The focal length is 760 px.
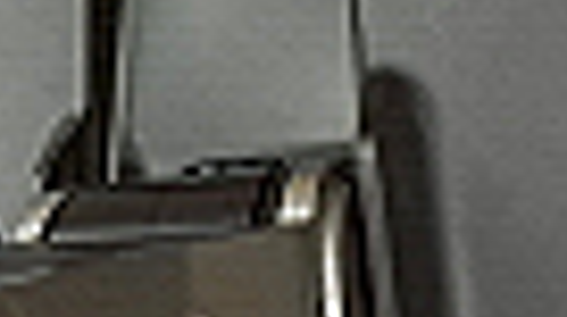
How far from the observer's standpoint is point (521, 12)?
0.41 metres

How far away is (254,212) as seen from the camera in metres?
0.35

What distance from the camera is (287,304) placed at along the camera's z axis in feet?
1.05

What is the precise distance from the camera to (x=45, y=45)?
521 mm

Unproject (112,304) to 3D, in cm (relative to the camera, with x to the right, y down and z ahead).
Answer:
(-5.0, 4.2, 22.3)

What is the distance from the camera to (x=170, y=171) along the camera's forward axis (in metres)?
0.50

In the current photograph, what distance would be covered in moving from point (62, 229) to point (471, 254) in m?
0.20

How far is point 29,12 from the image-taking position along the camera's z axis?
0.52m

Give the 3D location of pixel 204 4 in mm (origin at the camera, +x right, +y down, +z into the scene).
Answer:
(-54, -106, 504)

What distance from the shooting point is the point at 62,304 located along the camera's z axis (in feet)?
0.67

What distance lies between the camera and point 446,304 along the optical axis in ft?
1.32

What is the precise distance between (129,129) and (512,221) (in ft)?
0.85

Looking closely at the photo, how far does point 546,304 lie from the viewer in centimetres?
39.4

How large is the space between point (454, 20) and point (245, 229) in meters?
0.18

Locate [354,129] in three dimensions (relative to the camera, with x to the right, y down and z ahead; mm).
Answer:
(41, -18, 446)
